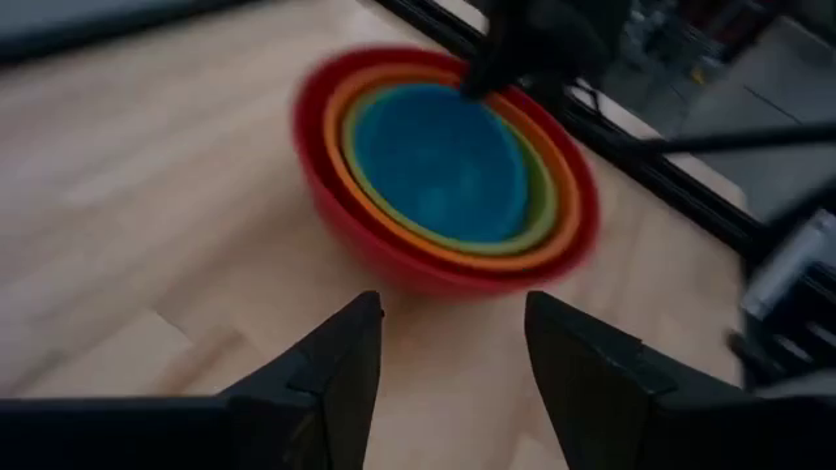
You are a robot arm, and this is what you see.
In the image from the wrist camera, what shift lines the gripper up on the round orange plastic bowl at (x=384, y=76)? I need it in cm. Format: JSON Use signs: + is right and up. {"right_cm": -4.3, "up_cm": 6.3}
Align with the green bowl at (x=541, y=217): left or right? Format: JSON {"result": "right"}
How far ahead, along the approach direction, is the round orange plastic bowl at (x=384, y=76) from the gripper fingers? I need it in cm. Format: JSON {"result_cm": 29.2}
